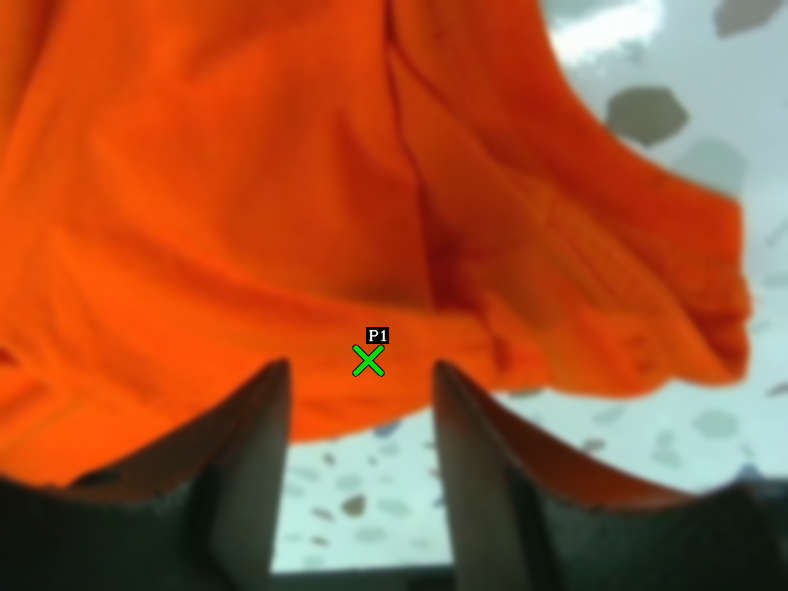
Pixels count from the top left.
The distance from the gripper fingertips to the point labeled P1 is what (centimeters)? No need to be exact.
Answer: Around 4 cm.
